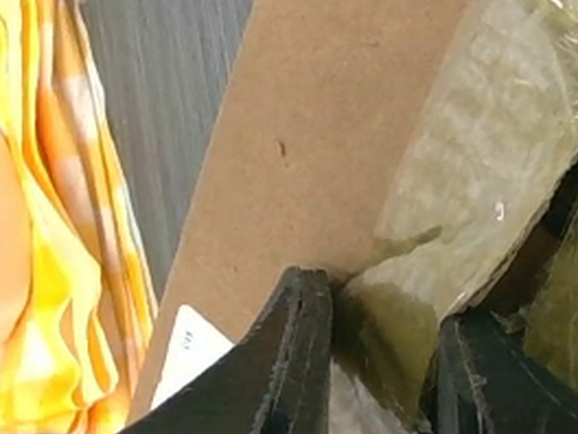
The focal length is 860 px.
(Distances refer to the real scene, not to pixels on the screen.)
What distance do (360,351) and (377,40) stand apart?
5.0 centimetres

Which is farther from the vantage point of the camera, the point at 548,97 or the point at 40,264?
the point at 40,264

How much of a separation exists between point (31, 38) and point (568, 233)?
0.27 meters

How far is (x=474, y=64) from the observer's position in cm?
12.4

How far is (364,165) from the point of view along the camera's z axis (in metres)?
0.14

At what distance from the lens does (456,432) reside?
0.10 metres

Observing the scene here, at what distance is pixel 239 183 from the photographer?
163mm

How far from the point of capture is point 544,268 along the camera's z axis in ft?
0.40

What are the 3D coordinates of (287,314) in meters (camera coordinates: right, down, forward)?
(0.000, 0.013, 0.120)

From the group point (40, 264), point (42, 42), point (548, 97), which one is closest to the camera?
point (548, 97)

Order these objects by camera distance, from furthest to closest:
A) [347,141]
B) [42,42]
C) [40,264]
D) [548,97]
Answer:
[40,264], [42,42], [347,141], [548,97]

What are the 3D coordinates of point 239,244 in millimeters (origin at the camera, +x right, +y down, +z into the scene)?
(-9, 5, 165)

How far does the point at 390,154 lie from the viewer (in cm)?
13.7

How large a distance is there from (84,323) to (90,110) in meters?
0.08

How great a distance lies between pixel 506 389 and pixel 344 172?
0.06 metres

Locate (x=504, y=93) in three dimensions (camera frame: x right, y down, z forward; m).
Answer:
(0.031, -0.018, 0.121)

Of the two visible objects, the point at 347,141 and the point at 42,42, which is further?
the point at 42,42

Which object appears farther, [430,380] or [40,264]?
[40,264]

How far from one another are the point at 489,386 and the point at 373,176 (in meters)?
0.06

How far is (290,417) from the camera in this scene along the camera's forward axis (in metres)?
0.09

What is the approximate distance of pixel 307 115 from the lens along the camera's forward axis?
14.9 cm

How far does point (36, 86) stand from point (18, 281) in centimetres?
8.4

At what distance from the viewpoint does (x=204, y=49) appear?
30.3cm
